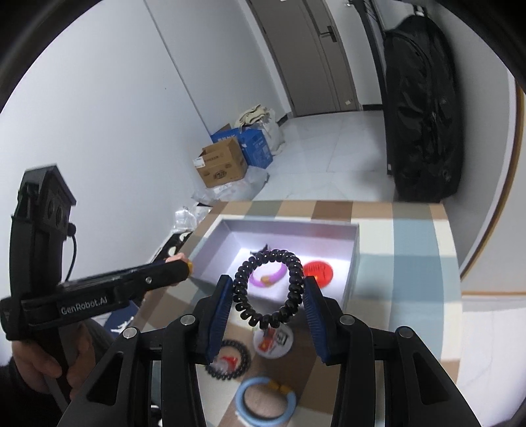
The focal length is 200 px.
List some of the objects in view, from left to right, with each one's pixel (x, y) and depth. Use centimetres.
1. clear plastic bag: [186, 219], 107.4 cm
2. brown cardboard box: [223, 162], 108.6 cm
3. white box: [231, 243], 28.9 cm
4. clear plastic bag: [246, 188], 113.2 cm
5. blue box: [255, 150], 129.4 cm
6. purple hair tie: [266, 280], 23.5 cm
7. round white badge: [270, 343], 18.3 cm
8. red round badge: [322, 272], 22.5 cm

